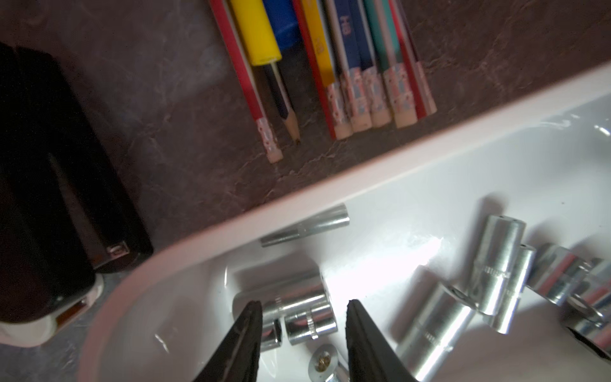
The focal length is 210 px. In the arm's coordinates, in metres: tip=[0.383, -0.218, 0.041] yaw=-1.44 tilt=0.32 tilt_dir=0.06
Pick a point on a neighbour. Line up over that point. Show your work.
Neighbour: pixel (298, 301)
Going straight down, the gripper lands at: (302, 293)
Offset right in the image: about -0.003 m
Offset up in the image: about -0.004 m
Image right, in the arm's axes = (cos(yaw), sin(yaw)) = (cos(-1.44), sin(-1.44)) = (0.130, -0.991)
Image up, in the arm's axes = (-sin(yaw), cos(yaw)) = (0.991, 0.130)
Move = offset right * image right + offset up * image up = -0.003 * (0.130, -0.991) + (-0.004) * (0.991, 0.130) = (-0.004, 0.002) m
Target = tip + move = (0.383, -0.218) + (-0.004, 0.002) = (0.379, -0.216) m
Distance to move = sqrt((-0.004)^2 + 0.002^2) = 0.004 m
Lined up to begin with (within 0.02 m)? 0.004 < 0.02, so yes
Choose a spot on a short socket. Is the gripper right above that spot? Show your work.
Short socket: pixel (311, 326)
Going straight down, the gripper lands at: (302, 293)
Offset right in the image: about 0.004 m
Offset up in the image: about -0.016 m
Image right, in the arm's axes = (cos(yaw), sin(yaw)) = (cos(-1.44), sin(-1.44)) = (0.130, -0.991)
Image up, in the arm's axes = (-sin(yaw), cos(yaw)) = (0.991, 0.130)
Move = offset right * image right + offset up * image up = 0.004 * (0.130, -0.991) + (-0.016) * (0.991, 0.130) = (-0.015, -0.006) m
Target = tip + move = (0.383, -0.218) + (-0.015, -0.006) = (0.368, -0.224) m
Distance to move = sqrt((-0.015)^2 + (-0.006)^2) = 0.016 m
Lined up (within 0.02 m)? 0.016 < 0.02, so yes
